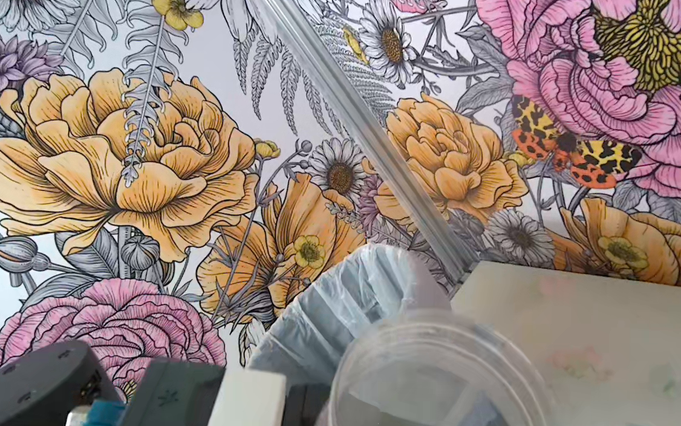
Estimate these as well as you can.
Estimate how far from the lens the point at x=123, y=191 is. Round it. Say it as you would aloud.
=> sixty-three centimetres
Estimate how far from the lens the point at x=337, y=259 is. Round it. Say it as you would aloud.
=> seventy-five centimetres
Estimate how far from the lens the point at x=132, y=304 is. Round it. Say it as you would aloud.
=> sixty-three centimetres
Estimate how far from the lens the point at x=9, y=157 is. Round it. Say it as you would aloud.
=> fifty-eight centimetres
Estimate how far from the lens the point at x=363, y=112 is. Round it. Say it as you would aloud.
=> seventy-five centimetres
